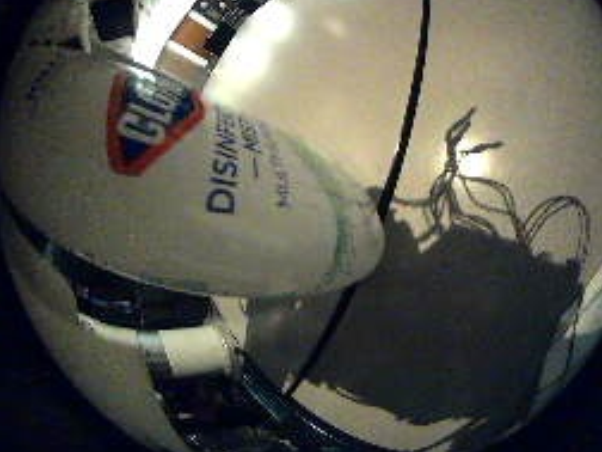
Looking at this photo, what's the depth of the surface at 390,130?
10.0 centimetres
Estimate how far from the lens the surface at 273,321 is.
16.9 centimetres
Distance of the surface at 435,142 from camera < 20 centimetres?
Yes
